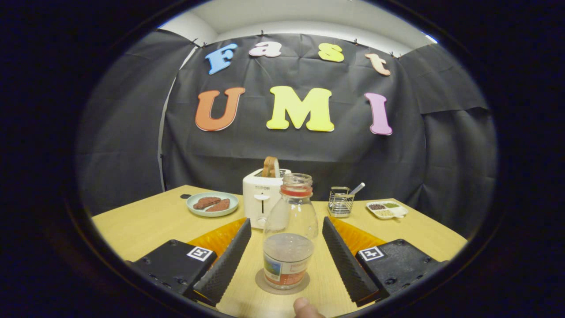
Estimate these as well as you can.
How far is the white divided tray at (387,209) away from the point at (320,202)?
[A] 42cm [B] 29cm
B
How far away from the viewer does the white divided tray at (387,209) sit?
[A] 6cm [B] 23cm [C] 12cm [D] 44cm
D
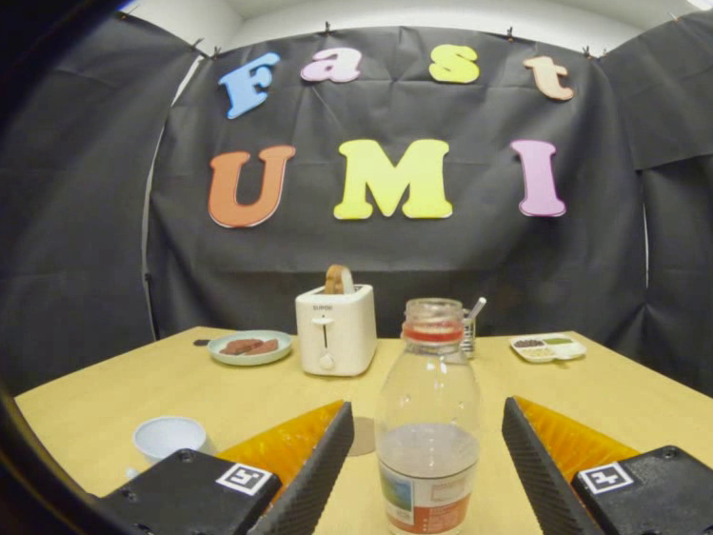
How far is the toaster at (336,329) away from the plate at (250,348)?
[A] 11cm [B] 25cm [C] 17cm [D] 37cm
B
How far away from the viewer does the plate at (250,348) sit?
[A] 124cm [B] 443cm [C] 65cm [D] 234cm
C
